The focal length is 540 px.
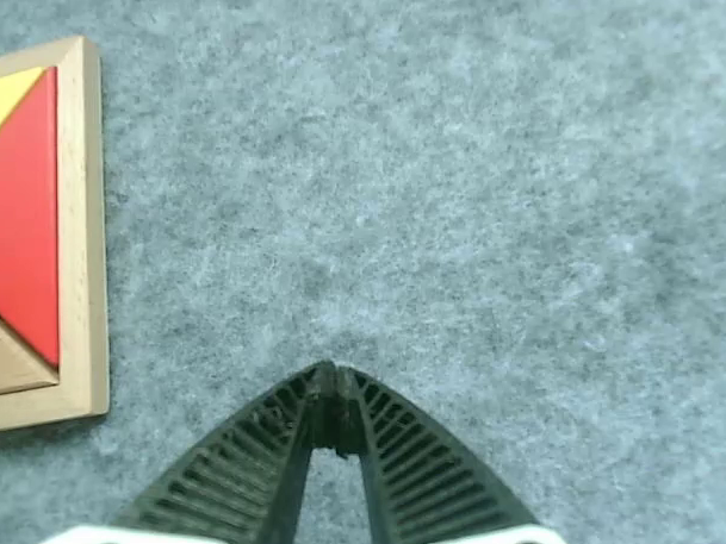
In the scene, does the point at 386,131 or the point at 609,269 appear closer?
the point at 609,269

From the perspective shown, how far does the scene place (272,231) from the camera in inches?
6.08

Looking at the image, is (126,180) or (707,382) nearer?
(707,382)

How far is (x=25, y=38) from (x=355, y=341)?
16.0 cm

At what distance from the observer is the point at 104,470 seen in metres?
0.150

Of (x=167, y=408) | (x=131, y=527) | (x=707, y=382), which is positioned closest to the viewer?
(x=131, y=527)

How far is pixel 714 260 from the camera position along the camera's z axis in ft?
0.419

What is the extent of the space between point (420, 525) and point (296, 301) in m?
0.079

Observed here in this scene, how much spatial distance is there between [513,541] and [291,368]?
0.264 ft

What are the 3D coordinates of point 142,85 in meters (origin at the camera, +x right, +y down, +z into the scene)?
(-0.071, -0.060, 0.176)

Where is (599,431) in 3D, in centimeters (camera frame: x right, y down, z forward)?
(5.7, 3.8, 12.8)

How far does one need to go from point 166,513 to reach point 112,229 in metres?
0.109

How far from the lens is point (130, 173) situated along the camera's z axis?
169 millimetres

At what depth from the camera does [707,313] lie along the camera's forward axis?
12.7 centimetres

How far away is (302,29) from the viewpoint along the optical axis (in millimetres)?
168

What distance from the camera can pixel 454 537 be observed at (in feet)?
0.261

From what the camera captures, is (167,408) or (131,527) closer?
(131,527)

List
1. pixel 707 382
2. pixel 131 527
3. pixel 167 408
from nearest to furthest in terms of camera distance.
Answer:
pixel 131 527 → pixel 707 382 → pixel 167 408

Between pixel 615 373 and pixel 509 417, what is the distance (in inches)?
1.09

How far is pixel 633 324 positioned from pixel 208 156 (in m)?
0.127

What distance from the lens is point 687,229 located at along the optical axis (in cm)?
13.0

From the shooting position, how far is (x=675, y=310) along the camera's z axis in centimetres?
12.9

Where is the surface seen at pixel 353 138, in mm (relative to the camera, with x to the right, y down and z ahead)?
(-3, -39, 156)
